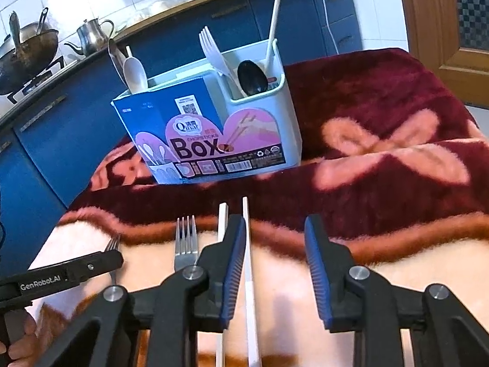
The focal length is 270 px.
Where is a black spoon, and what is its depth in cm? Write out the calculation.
Location: (251, 79)
Endpoints: (239, 81), (264, 73)
Apparent size = √((264 - 239)² + (81 - 73)²) = 26 px
Physical size ≈ 2.7 cm
Distance from the camera = focal length · physical size / apparent size = 270 · 2.7 / 26 = 28.0 cm
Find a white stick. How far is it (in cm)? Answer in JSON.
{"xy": [251, 329], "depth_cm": 14.2}
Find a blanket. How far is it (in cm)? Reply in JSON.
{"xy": [403, 179], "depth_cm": 20.8}
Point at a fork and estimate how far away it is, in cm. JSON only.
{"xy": [186, 230], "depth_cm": 22.6}
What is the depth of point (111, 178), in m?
0.390
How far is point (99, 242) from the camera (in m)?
0.251
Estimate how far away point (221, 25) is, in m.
0.800
